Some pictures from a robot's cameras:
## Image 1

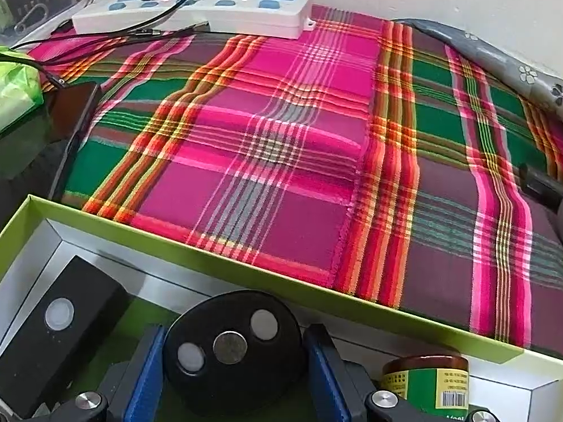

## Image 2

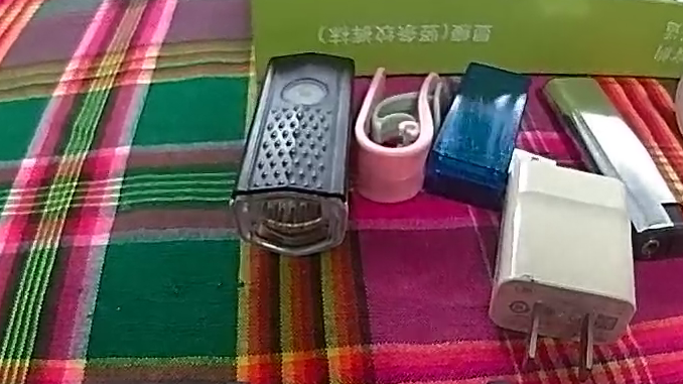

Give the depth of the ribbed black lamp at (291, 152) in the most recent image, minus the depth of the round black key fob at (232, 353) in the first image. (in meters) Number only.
0.043
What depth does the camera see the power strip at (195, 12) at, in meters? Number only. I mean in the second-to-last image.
0.264
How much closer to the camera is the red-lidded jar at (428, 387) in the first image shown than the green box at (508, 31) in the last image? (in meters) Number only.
0.116
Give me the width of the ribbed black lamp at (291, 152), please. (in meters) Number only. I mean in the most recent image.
0.026
